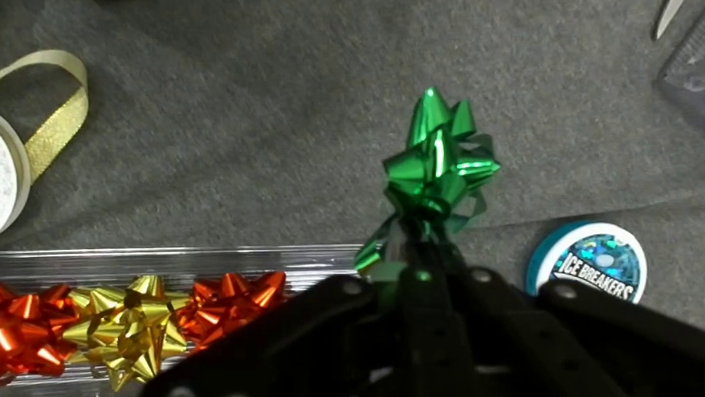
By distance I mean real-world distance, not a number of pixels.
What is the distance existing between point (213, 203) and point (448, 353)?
8.73 inches

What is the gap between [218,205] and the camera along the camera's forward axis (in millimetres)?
290

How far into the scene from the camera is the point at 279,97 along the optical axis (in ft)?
0.94

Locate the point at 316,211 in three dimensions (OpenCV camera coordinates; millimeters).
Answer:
(-22, 8, 302)

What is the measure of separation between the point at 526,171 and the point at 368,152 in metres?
0.10

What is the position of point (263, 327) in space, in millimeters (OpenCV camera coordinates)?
(-18, 26, 104)

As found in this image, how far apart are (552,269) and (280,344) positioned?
10.53 inches

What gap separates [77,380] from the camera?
287 mm

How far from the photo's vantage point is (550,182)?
333 mm

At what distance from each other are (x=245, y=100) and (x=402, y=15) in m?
0.10

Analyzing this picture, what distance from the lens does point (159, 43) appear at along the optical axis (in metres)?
0.27

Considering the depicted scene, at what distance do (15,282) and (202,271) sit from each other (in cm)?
9.9

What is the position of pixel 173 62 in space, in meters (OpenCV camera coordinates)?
(-0.096, -0.073, 0.270)

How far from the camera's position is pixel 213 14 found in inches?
10.62

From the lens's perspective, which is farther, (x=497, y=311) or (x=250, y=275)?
(x=250, y=275)

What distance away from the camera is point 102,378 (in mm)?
289

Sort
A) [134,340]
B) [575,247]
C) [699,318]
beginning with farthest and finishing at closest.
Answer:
1. [699,318]
2. [575,247]
3. [134,340]

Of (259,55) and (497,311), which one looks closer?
(497,311)

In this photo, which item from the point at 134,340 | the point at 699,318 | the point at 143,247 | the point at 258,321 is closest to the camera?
the point at 258,321

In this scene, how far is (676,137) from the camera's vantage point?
0.35 meters

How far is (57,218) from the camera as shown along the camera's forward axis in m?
0.27

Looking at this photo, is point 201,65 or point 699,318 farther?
point 699,318

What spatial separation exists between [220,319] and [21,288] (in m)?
0.11
